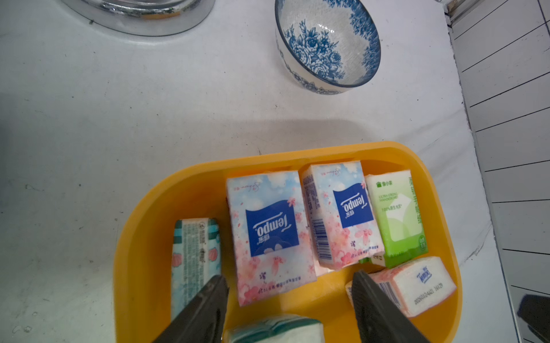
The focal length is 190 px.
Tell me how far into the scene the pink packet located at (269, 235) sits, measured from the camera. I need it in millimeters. Somewhere near 121 millimeters.
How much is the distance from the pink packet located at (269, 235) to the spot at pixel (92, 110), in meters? About 0.163 meters, straight-line.
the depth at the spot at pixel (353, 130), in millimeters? Approximately 235 millimeters.
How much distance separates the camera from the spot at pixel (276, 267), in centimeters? Roughly 11.9 centimeters.
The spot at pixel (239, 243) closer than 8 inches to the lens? Yes.
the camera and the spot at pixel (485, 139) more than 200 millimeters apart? Yes.
